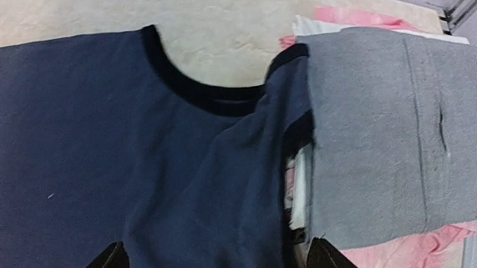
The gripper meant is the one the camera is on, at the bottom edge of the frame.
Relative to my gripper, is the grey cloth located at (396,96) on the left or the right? right
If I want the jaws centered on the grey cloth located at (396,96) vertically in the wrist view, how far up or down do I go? up 0.3 centimetres
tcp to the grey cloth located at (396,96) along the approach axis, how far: 15.4 centimetres
